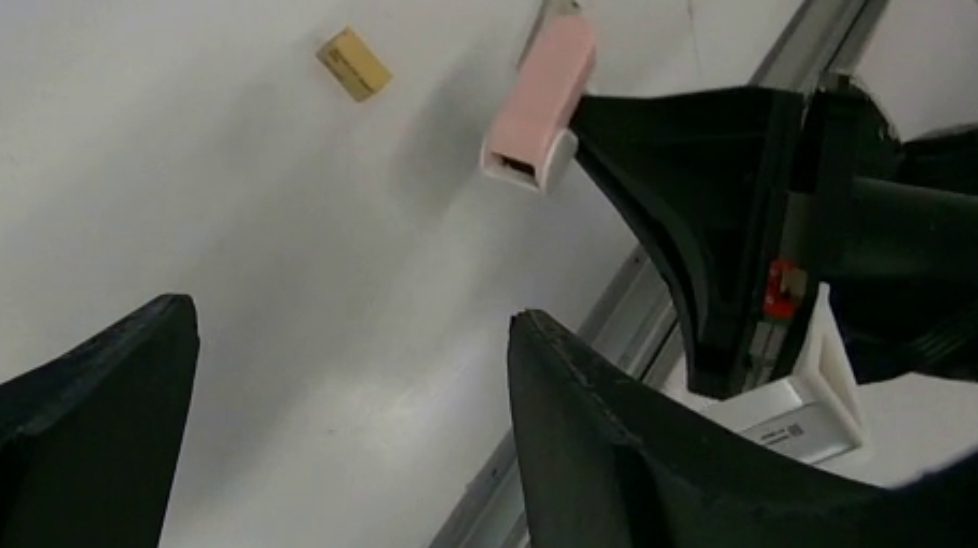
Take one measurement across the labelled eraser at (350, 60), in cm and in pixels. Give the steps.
True span: about 3.1 cm
Edge pixels: (332, 40), (376, 90)
Span in the image = sqrt((376 - 332)^2 + (90 - 40)^2) = 67 px
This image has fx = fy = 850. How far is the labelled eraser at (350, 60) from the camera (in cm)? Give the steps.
Distance from the camera = focal length * true span / span in the image = 850 * 3.1 / 67 = 39.3 cm
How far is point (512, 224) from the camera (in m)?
0.45
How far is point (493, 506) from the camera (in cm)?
42.5
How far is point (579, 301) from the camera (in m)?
0.47
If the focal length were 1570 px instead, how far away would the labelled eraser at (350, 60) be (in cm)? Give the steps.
Distance from the camera = focal length * true span / span in the image = 1570 * 3.1 / 67 = 72.6 cm
